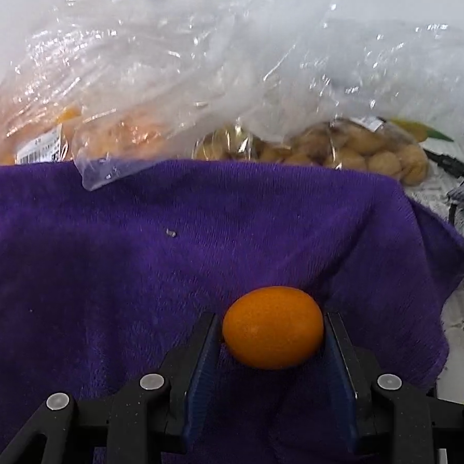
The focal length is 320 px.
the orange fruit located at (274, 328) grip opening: 1.4 inches
